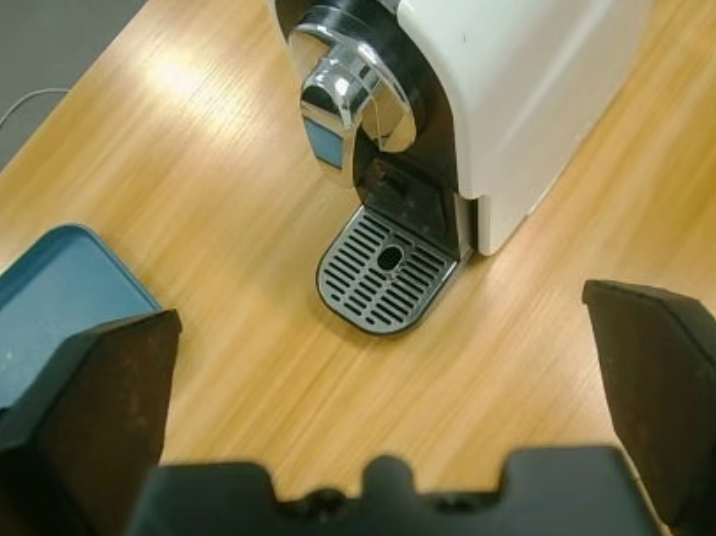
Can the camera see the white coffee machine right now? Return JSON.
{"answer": true}
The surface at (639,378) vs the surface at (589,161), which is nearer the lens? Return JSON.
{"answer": "surface at (639,378)"}
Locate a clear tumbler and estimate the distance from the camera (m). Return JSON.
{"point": null, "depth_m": null}
